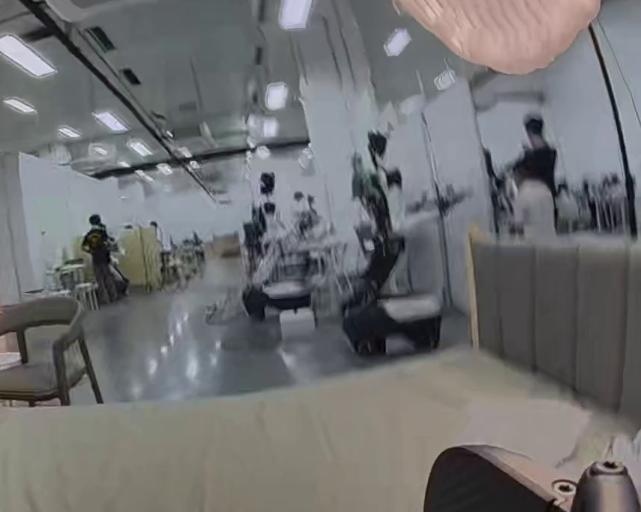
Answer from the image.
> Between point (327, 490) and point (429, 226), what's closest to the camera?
It's point (327, 490).
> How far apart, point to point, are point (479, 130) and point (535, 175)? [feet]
About 3.4 ft apart.
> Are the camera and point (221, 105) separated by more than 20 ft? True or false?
True.
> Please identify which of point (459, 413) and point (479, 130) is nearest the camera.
I'd say point (459, 413).
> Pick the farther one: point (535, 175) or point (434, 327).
Looks like point (535, 175).
